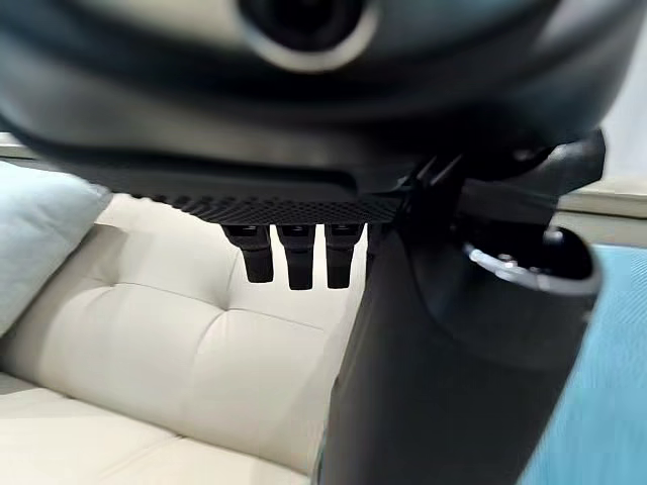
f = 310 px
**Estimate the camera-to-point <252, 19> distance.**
1.6in.

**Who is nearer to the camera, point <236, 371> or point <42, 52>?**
Point <42, 52>.

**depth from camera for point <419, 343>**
2.4in.

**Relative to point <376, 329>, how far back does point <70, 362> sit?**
13.9in.

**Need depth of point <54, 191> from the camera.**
19.0in.

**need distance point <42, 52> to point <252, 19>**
1.1in.

